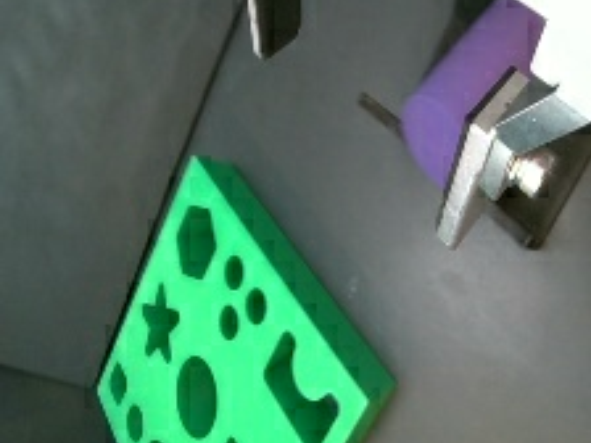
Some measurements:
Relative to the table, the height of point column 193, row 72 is 2.0 centimeters.
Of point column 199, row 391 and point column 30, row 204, point column 199, row 391 is lower.
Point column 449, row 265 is 0.0 centimeters above the table.
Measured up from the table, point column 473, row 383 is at 0.0 centimeters.
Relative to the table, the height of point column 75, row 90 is 9.2 centimeters.
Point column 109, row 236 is 3.5 centimeters above the table.
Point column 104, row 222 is 4.2 centimeters above the table.
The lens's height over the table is 30.7 centimeters.
